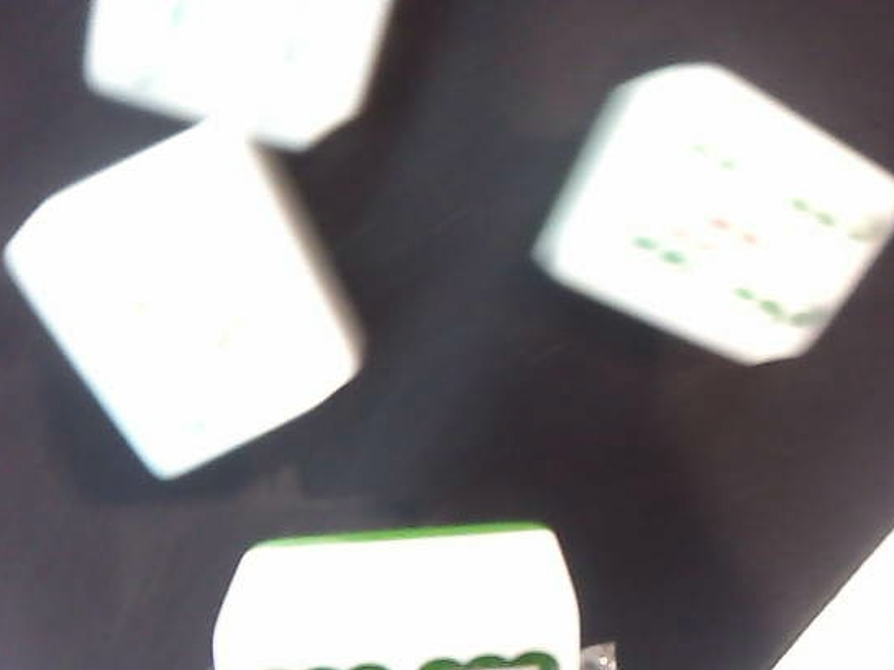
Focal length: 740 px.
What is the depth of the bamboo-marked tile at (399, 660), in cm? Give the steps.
True size ≈ 4.6 cm
Opposite edges: (215, 668), (581, 654)
Apparent size = √((581 − 215)² + (668 − 654)²) = 366 px
Distance from the camera = focal length × true size ÷ apparent size = 740 × 4.6 ÷ 366 = 9.3 cm
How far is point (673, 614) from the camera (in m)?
0.185
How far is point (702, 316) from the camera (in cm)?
13.3
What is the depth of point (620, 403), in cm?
16.2
